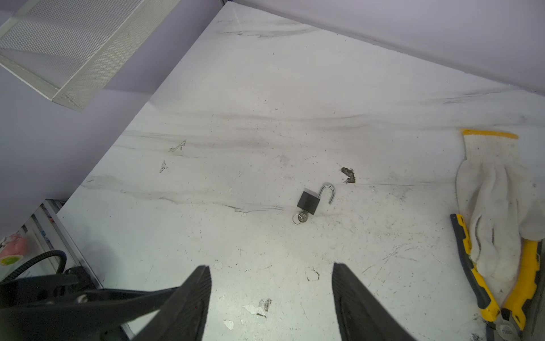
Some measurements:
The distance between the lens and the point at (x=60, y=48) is 0.35 m.
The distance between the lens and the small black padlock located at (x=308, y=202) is 0.33 m.
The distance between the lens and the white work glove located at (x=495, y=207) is 0.27 m.
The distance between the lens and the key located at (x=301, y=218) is 0.33 m.
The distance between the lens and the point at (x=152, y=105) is 0.50 m.
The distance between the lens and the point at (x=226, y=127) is 0.43 m.
